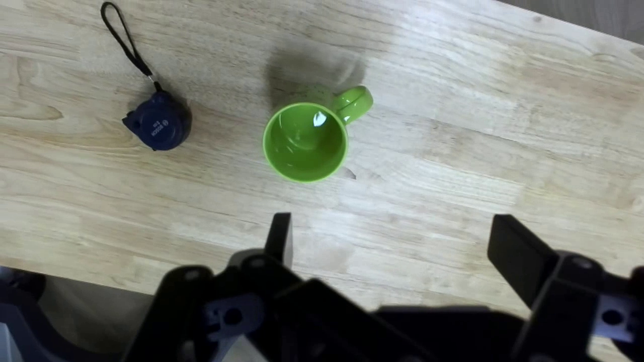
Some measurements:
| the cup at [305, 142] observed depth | 0.455 m. |
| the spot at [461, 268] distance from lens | 0.553 m. |
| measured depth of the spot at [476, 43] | 0.414 m. |
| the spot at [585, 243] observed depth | 0.530 m. |
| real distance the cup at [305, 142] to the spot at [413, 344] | 0.391 m. |
